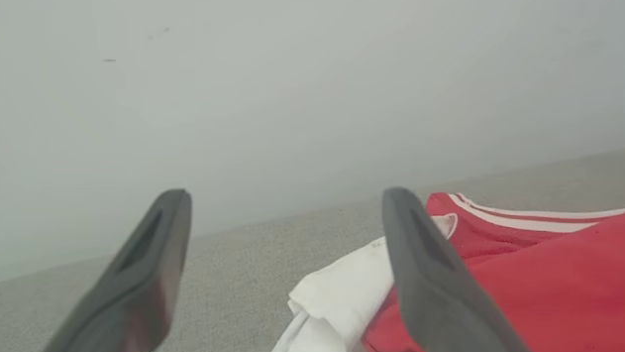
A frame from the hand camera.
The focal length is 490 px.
(1) Looking at this photo, would you say the spot at (427, 293) is nearer to the camera than the spot at (154, 42)?
Solution: yes
(2) Say the depth of the spot at (71, 211). Answer in centimetres.
Solution: about 64.6 centimetres
(3) Give me the range from the camera to the spot at (579, 126). Answer in centimetres.
Solution: about 73.0 centimetres
(4) what is distance of the spot at (167, 154) to the camera
Answer in centimetres.
Solution: about 63.7 centimetres
(5) Depth reading at the spot at (335, 17), in centimetres?
Solution: about 60.4 centimetres
(6) Between the spot at (167, 154) and the spot at (231, 351), how far is it, in centimetres?
Solution: about 37.2 centimetres
(7) distance camera the spot at (231, 351)
Answer in centimetres.
Solution: about 32.2 centimetres
